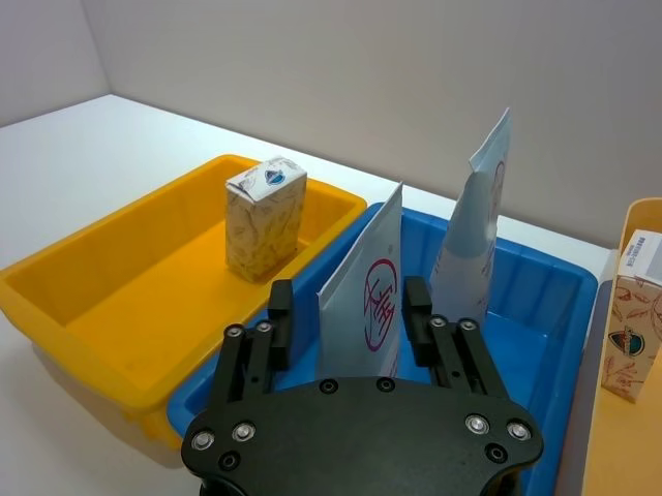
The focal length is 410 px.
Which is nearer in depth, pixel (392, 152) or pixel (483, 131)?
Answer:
Pixel (483, 131) is closer.
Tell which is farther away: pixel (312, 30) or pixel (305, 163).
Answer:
The more distant is pixel (305, 163).
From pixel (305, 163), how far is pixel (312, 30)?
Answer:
That's roughly 160 mm.
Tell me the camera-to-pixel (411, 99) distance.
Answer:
Around 424 mm.
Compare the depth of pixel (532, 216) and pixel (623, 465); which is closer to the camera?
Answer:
Pixel (623, 465) is closest.
